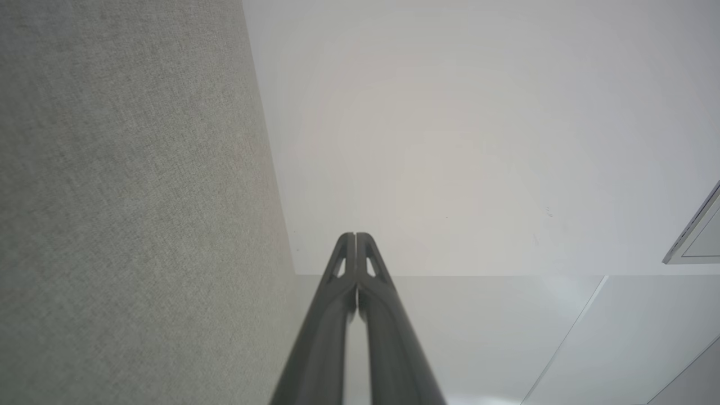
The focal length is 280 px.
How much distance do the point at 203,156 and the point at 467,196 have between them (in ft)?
1.94

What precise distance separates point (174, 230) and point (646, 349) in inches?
59.90

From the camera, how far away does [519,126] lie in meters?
0.58

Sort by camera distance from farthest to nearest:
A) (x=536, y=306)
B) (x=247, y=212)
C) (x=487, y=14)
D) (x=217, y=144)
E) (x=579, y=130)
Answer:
(x=536, y=306), (x=579, y=130), (x=487, y=14), (x=247, y=212), (x=217, y=144)

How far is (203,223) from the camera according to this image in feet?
0.75

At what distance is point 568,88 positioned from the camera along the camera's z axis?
538mm

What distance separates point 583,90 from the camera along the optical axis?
53.8 cm

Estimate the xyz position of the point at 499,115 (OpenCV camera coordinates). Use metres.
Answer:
(0.292, -0.165, 0.573)

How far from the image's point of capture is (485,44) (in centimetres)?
50.9

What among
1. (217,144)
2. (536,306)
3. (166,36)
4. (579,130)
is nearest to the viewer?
(166,36)

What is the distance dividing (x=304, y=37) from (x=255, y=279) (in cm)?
44.4

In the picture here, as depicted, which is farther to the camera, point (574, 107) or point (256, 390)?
point (574, 107)

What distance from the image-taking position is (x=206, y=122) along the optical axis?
238 mm

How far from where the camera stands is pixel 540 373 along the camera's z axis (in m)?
1.05

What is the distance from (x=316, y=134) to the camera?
61.5 cm

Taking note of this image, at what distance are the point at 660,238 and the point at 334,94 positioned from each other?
92.4cm

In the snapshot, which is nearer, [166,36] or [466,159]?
[166,36]

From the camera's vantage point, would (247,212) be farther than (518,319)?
No

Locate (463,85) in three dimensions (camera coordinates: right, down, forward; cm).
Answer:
(20.6, -21.7, 54.7)

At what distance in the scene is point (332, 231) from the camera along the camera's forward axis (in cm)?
74.1

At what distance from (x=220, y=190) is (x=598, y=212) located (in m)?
0.84

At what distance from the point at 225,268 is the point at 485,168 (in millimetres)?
572

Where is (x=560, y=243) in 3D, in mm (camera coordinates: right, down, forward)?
(534, 132, 722)
